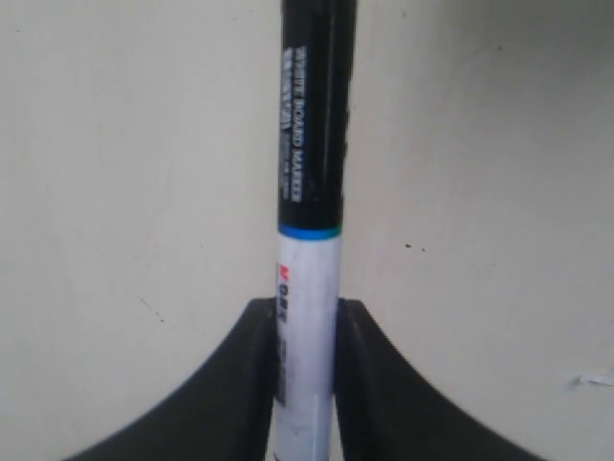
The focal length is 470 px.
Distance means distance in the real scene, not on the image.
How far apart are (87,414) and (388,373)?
28.9 centimetres

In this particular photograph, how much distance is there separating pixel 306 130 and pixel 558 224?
11.6cm

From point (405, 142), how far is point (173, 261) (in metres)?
0.118

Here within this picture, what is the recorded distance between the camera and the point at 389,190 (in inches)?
6.70

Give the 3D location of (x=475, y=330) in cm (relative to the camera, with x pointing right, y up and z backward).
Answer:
(7.0, -5.0, -19.6)

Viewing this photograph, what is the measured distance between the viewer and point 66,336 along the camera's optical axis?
26.4 centimetres

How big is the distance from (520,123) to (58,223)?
0.195 metres

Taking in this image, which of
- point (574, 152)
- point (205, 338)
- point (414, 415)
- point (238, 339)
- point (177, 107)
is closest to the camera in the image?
point (414, 415)

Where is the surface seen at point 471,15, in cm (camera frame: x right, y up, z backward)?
(4.7, 5.5, -13.5)

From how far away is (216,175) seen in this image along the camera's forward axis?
18.4 centimetres

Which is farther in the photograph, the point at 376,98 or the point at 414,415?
the point at 376,98

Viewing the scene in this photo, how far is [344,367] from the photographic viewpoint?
3.81 inches

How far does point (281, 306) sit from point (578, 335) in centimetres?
14.2

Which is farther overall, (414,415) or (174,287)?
(174,287)

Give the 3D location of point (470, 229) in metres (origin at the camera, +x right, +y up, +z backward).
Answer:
(0.060, -0.007, -0.172)

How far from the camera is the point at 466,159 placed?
158 millimetres

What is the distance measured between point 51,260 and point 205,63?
0.450 feet

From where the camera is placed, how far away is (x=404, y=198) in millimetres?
171

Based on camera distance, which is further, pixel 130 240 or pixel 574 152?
pixel 130 240

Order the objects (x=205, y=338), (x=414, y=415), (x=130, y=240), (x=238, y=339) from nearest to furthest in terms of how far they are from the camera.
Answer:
(x=414, y=415) → (x=238, y=339) → (x=130, y=240) → (x=205, y=338)

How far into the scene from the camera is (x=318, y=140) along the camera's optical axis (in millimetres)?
90

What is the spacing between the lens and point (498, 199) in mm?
163

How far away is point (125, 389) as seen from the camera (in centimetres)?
28.0
